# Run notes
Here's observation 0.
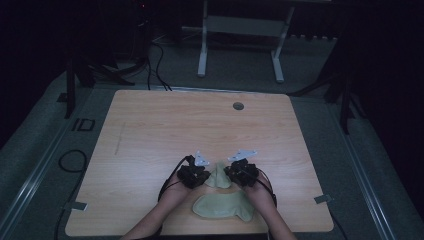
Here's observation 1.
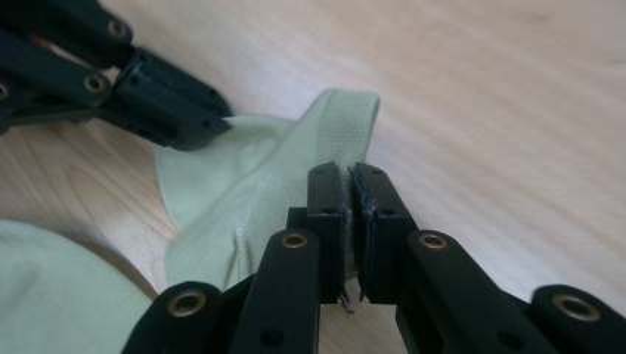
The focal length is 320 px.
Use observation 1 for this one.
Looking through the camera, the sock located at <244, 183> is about 114 mm away.
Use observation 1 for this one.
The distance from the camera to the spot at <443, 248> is 69 mm.
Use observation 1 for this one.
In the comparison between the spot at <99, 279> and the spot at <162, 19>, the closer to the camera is the spot at <99, 279>.
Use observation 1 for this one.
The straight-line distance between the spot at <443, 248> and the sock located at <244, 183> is 70 mm.
